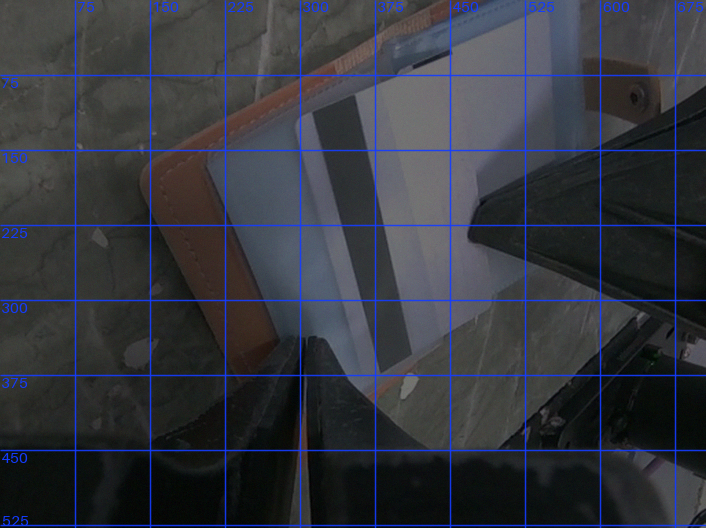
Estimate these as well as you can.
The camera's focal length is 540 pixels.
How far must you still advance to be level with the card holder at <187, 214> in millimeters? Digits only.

8

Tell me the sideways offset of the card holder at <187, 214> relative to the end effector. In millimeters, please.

left by 32

